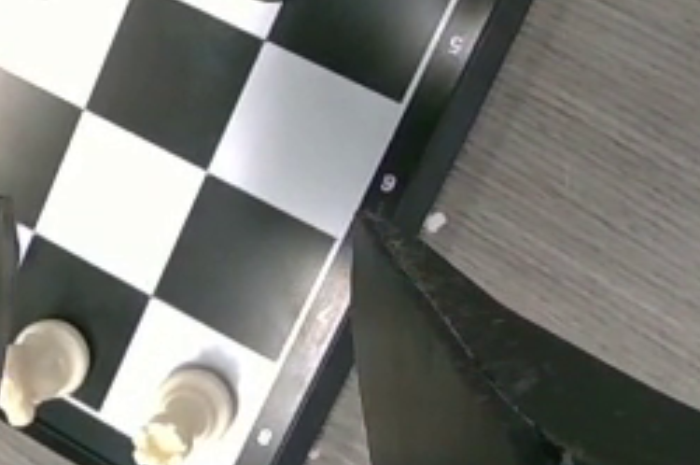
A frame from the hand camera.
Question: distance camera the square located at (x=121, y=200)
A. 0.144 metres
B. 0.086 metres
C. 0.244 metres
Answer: C. 0.244 metres

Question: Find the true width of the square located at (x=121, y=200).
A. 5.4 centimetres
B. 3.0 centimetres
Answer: B. 3.0 centimetres

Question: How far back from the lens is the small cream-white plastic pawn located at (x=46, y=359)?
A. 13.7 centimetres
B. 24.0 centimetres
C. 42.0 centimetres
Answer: B. 24.0 centimetres

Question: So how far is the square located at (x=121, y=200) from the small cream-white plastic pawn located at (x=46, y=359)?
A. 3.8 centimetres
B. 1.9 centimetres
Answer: A. 3.8 centimetres

